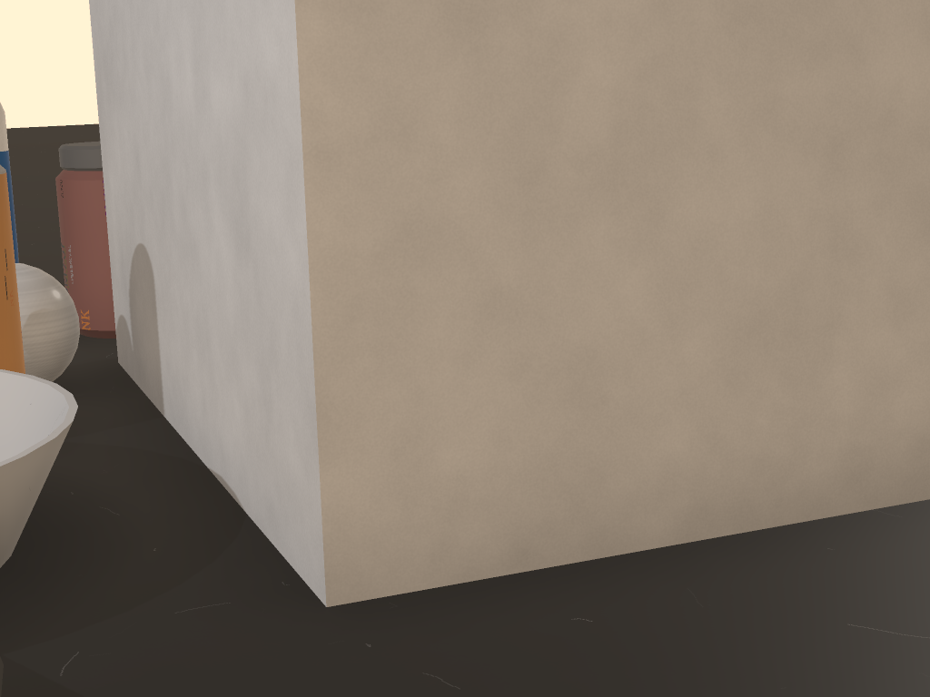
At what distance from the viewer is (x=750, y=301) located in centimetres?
44.3

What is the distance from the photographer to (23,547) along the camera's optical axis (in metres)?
0.464

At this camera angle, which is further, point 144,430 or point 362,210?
point 144,430

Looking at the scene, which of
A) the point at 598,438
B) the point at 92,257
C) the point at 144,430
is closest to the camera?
the point at 598,438

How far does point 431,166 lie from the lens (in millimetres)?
393

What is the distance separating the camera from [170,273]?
58.7 centimetres

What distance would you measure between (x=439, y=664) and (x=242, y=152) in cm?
18.0

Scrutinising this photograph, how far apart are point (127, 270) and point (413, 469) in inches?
13.40

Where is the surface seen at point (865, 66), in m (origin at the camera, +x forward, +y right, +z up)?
(0.445, 0.130, 0.091)

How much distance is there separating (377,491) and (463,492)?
2.8cm

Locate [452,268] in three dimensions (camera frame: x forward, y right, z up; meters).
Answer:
(0.401, -0.004, 0.024)

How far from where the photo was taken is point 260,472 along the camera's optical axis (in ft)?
1.532

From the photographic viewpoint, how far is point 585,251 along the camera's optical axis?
16.42 inches

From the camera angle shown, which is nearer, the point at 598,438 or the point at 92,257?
the point at 598,438

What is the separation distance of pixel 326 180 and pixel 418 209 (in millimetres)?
29

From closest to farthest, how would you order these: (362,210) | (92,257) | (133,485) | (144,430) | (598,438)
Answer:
1. (362,210)
2. (598,438)
3. (133,485)
4. (144,430)
5. (92,257)

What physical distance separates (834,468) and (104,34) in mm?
427

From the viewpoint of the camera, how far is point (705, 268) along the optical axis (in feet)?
1.425

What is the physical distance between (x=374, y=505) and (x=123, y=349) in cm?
37.8

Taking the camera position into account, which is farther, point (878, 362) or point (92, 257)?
point (92, 257)

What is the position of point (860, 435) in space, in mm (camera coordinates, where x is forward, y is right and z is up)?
(470, 136, -30)

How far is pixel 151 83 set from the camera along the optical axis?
0.583m

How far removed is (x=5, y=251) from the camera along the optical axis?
0.583 meters
